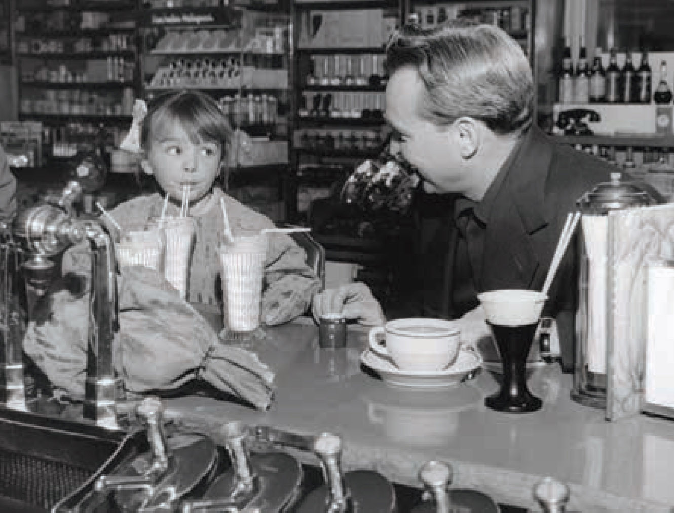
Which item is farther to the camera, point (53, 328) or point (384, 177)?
point (384, 177)

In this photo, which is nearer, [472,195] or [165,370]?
[165,370]

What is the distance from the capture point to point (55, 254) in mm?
1527

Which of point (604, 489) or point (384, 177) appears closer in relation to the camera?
point (604, 489)

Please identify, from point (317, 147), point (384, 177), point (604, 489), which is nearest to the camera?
point (604, 489)

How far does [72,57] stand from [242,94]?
91.5 inches

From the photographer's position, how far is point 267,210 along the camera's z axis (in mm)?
7855

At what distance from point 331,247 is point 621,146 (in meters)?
2.35

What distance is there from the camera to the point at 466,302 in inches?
106

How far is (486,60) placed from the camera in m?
2.17

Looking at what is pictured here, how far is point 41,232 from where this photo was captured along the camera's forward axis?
1.43 meters

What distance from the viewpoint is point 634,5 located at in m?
8.55

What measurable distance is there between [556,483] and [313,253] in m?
1.79

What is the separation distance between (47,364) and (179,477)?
0.43 metres

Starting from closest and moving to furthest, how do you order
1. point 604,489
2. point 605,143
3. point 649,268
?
point 604,489, point 649,268, point 605,143

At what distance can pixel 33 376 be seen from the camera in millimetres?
1680

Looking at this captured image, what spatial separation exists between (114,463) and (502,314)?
63 centimetres

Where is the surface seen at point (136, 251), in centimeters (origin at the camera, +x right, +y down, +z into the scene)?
(-41, -1, 193)

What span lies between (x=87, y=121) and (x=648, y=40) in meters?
5.29

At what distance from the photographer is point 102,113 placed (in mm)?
8805

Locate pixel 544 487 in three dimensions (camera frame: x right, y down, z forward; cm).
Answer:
(22, 25, 101)

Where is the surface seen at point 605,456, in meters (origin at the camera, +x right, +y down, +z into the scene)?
(0.37, 0.28, 1.30)

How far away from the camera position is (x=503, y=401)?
151 centimetres
